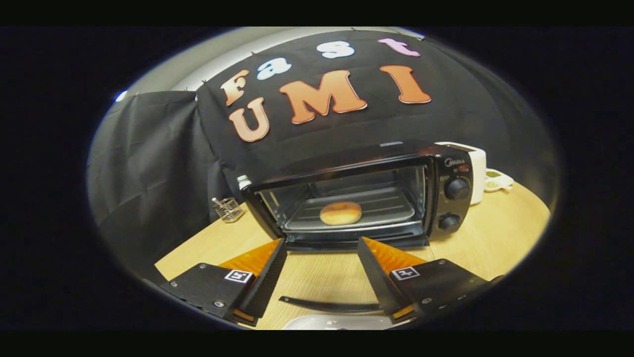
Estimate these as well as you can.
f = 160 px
[request] Tell me the distance between the knobs at (456, 188) and the ribbed metal tray at (386, 206).
[reply] 0.149 metres
[request] How far is the point at (323, 137) from where the picture was taken?
[reply] 0.869 metres
[request] How far is the bun at (341, 212) from me, looking through this camera?
[reply] 0.267 metres
[request] What's the spatial distance between the toaster oven at (356, 198) and the bun at (341, 212)?
[reply] 0.110 metres
[request] Tell me how far into the scene the point at (412, 93) sits, measured from the camera.
[reply] 0.620 metres
[request] Camera-to-toaster oven at (356, 198) range?
[reply] 0.364 metres
[request] How far from the camera would you say the knobs at (456, 188) is?
[reply] 0.159 metres
